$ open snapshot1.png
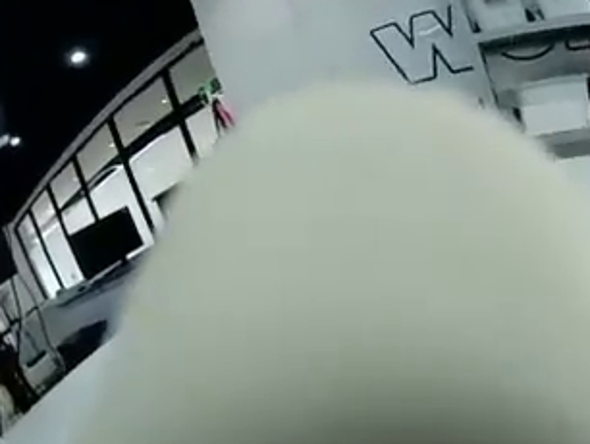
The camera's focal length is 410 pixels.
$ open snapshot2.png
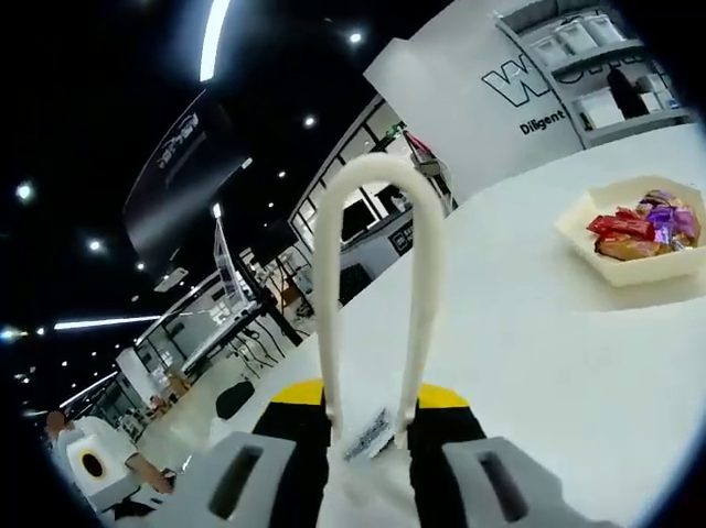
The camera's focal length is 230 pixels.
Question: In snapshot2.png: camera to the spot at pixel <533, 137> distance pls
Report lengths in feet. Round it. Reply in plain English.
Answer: Close to 5 feet.

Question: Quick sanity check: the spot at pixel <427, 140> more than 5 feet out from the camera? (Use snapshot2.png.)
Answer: Yes

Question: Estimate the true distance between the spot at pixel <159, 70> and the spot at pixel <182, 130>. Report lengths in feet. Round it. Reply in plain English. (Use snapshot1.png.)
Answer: That's roughly 2 feet.

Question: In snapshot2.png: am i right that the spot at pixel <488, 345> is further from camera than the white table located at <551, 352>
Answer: Yes

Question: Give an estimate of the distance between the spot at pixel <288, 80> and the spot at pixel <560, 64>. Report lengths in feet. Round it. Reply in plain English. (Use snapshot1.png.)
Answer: It's about 5 feet.

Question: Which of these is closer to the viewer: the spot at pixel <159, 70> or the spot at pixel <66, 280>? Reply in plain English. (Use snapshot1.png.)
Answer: The closer one is the spot at pixel <159, 70>.

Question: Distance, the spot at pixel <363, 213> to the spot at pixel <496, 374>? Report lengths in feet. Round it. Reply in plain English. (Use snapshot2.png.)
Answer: Estimated: 9 feet.

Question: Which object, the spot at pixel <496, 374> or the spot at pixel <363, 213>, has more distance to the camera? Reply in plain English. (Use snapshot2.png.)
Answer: My answer is the spot at pixel <363, 213>.

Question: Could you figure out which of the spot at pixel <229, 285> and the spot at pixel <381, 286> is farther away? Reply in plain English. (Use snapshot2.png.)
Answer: The spot at pixel <229, 285> is farther.

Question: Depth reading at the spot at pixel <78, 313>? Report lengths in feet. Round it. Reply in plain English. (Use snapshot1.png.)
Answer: It's about 8 feet away.

